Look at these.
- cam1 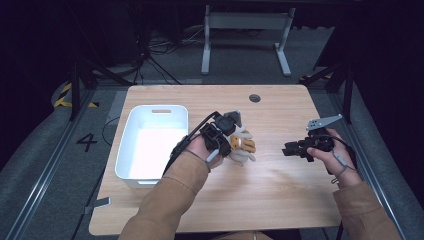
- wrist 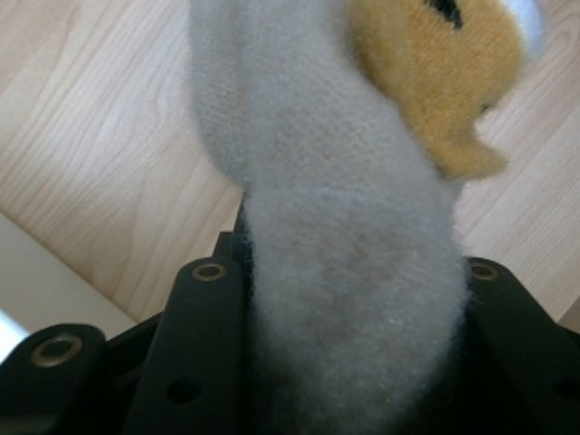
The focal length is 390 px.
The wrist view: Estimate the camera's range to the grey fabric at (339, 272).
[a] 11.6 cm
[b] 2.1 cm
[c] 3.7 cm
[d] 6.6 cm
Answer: d
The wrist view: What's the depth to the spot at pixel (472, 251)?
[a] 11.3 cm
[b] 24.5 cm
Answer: b
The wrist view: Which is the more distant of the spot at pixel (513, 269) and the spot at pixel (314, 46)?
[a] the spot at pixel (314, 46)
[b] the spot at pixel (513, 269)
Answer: b
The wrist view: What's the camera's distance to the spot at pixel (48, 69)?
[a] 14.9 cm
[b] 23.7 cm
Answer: b
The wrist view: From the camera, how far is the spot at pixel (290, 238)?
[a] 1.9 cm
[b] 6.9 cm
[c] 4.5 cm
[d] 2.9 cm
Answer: b
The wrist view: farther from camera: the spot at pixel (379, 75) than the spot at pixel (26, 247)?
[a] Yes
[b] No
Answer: b
